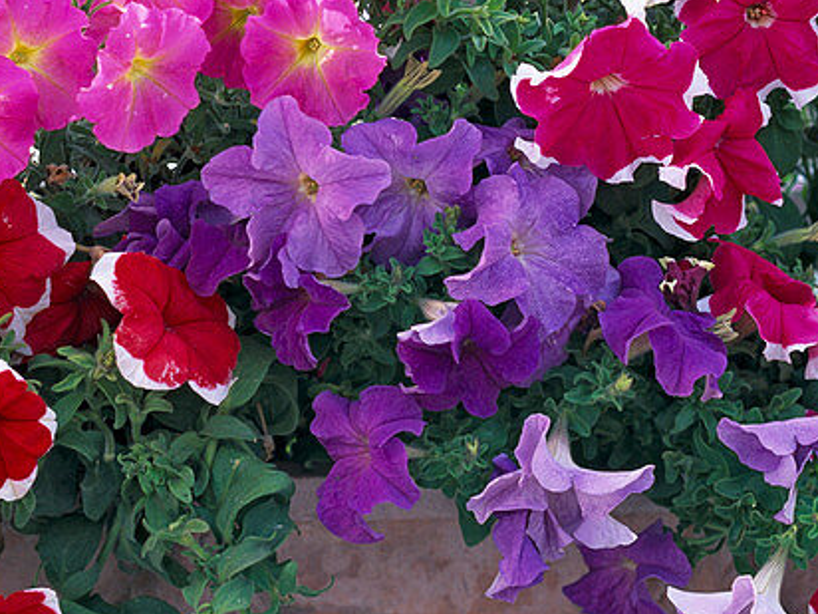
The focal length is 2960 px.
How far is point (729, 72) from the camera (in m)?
1.142
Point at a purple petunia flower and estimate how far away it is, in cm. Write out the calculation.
Position in the image: (296, 193)
Edges: (255, 124), (352, 269)
Size in pixels = sqrt((352 - 255)^2 + (269 - 124)^2) = 174 px
Real size ≈ 6.4 cm
Depth = focal length * real size / size in pixels = 2960 * 6.4 / 174 = 108.9 cm
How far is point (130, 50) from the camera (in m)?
1.085
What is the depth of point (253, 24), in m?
1.095
